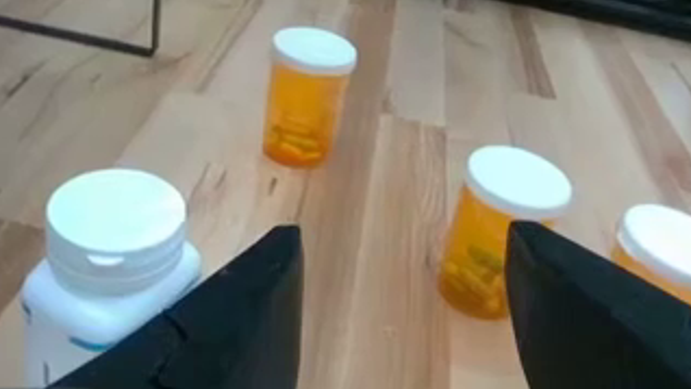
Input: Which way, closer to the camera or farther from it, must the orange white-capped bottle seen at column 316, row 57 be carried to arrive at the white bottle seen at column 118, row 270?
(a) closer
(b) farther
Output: (a) closer
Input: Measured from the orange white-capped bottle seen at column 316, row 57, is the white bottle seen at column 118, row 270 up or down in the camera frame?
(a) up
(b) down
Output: (b) down
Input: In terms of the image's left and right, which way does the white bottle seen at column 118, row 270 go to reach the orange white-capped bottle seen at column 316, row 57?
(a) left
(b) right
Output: (b) right
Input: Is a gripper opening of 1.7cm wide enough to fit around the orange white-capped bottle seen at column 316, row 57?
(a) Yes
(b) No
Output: (b) No
